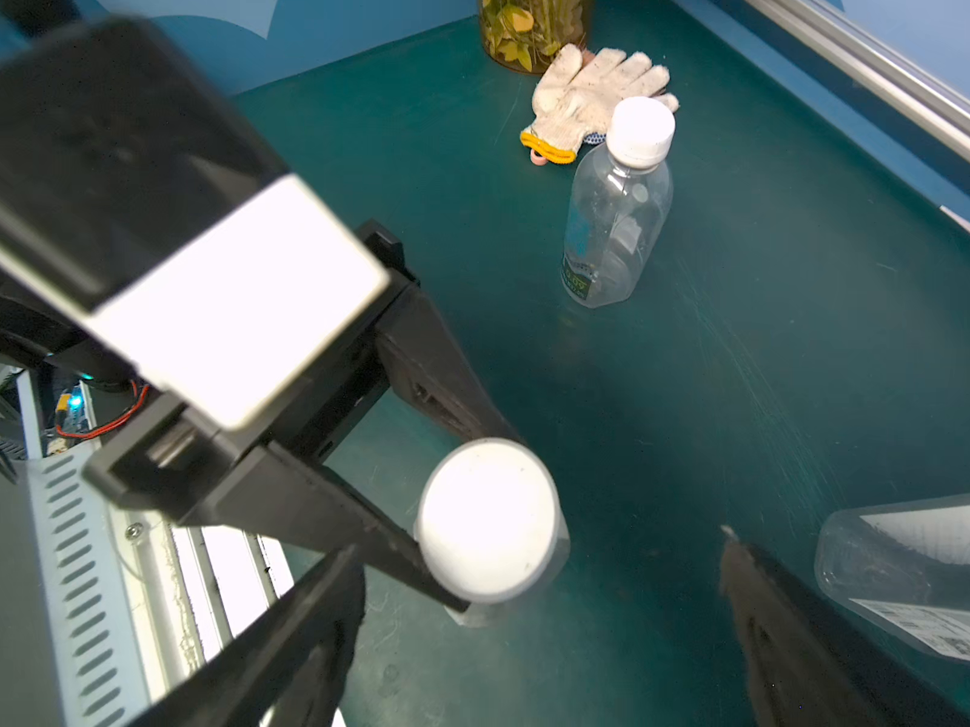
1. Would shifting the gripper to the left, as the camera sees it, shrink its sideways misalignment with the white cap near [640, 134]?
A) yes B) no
B)
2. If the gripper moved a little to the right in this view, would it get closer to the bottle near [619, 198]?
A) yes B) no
A)
